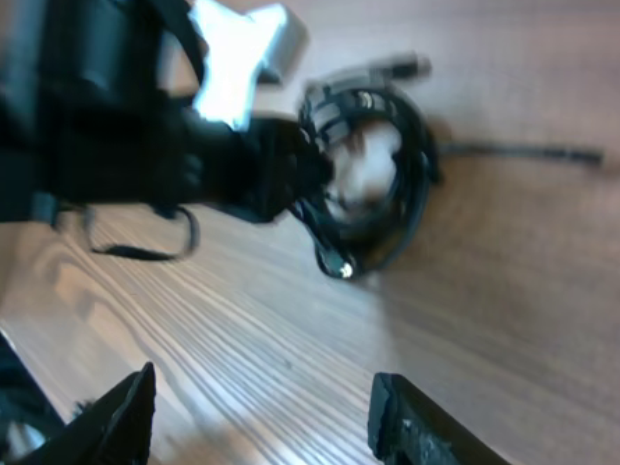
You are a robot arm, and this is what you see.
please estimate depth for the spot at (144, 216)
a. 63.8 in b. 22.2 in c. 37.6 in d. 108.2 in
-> b
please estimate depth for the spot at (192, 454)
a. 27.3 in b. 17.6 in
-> b
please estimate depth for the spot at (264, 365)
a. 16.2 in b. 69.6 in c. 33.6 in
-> a
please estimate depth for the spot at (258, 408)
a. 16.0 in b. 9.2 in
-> a
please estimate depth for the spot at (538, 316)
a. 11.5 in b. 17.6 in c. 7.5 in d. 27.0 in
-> a
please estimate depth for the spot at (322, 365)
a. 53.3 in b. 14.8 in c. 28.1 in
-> b
